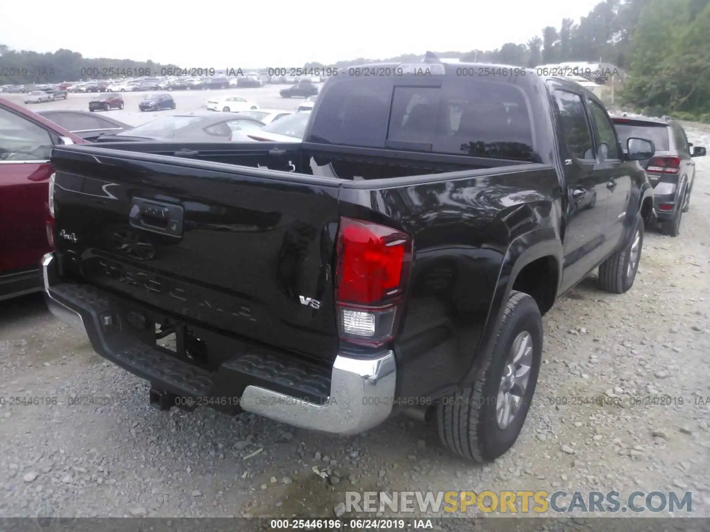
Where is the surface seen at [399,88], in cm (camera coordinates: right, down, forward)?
(28, -112, 363)

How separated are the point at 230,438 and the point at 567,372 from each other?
7.53 ft

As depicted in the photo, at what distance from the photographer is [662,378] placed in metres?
3.88

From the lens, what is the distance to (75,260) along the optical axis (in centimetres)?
292

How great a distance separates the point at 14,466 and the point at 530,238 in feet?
8.98

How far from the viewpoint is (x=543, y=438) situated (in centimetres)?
321

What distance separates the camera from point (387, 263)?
79.2 inches

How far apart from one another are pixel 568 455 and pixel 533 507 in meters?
0.48

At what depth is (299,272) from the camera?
2127mm

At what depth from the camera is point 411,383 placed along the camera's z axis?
221cm

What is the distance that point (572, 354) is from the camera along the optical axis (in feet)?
13.8

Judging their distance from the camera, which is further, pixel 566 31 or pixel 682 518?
pixel 566 31

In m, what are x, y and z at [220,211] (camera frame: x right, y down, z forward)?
(-0.53, -0.21, 2.25)

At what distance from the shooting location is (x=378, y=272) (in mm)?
1995

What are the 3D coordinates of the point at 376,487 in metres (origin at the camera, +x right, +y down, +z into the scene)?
(0.10, 1.06, 2.76)

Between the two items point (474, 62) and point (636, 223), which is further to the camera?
point (636, 223)

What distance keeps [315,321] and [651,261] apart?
581cm

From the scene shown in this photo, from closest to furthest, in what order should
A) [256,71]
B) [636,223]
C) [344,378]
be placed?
[344,378] → [636,223] → [256,71]

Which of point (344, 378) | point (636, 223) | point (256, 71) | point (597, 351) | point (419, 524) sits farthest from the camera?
point (256, 71)

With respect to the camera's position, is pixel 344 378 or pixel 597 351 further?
pixel 597 351

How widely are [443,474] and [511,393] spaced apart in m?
0.54

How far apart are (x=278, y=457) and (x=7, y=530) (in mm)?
1203

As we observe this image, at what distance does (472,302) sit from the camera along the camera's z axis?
2.40m
